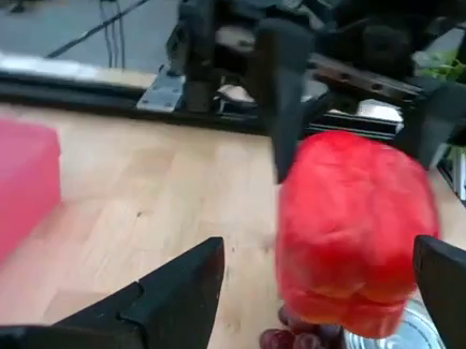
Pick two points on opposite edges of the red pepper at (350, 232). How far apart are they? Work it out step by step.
Physical size ≈ 8.0 cm
Edges: (312, 323), (388, 146)
Size in the image = √((388 − 312)² + (323 − 146)²) = 193 px
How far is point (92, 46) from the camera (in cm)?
277.9
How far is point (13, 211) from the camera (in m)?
0.272
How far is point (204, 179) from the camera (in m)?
0.399
